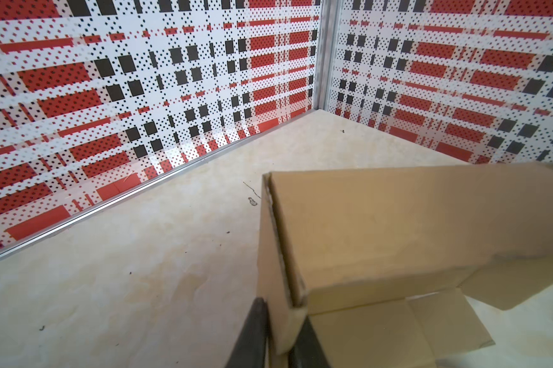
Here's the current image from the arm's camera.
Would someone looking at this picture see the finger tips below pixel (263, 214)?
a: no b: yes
b

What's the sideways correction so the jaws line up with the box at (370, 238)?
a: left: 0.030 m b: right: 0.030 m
b

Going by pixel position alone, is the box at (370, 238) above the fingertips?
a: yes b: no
a

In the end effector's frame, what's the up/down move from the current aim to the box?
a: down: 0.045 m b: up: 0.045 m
b

